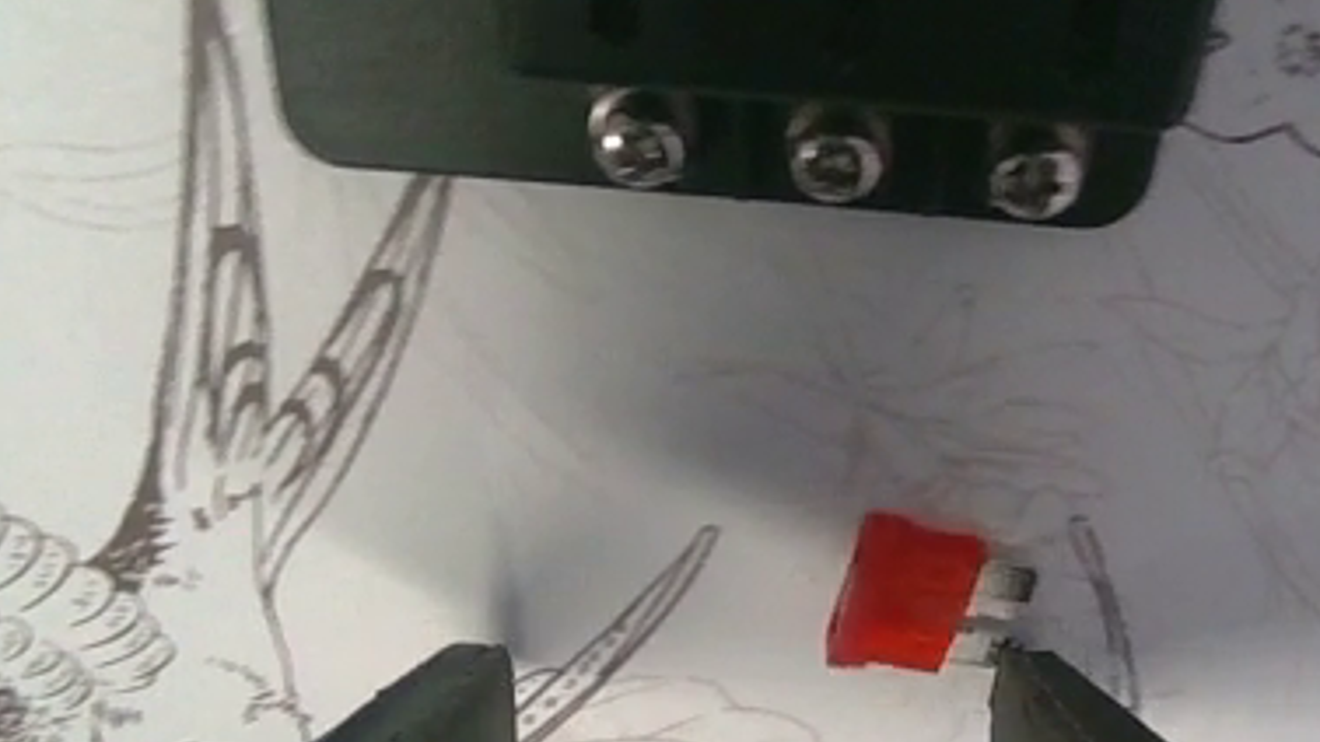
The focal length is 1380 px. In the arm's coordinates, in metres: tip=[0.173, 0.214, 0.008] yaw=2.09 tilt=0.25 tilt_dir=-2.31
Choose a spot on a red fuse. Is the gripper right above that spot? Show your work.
Red fuse: pixel (929, 596)
Where the gripper would land: (716, 650)
Offset right in the picture ~ 0.023 m
Offset up in the picture ~ 0.014 m
Picture right, in the arm's axes = (cos(yaw), sin(yaw)) = (cos(2.09), sin(2.09)) = (-0.496, 0.868)
Picture up, in the arm's axes = (-sin(yaw), cos(yaw)) = (-0.868, -0.496)
Move = offset right * picture right + offset up * picture up = 0.023 * (-0.496, 0.868) + 0.014 * (-0.868, -0.496) = (-0.024, 0.013) m
New position = tip + move = (0.173, 0.214) + (-0.024, 0.013) = (0.149, 0.227) m
Length of the move = sqrt((-0.024)**2 + 0.013**2) = 0.027 m
Lined up (within 0.02 m)? 0.027 >= 0.02, so no
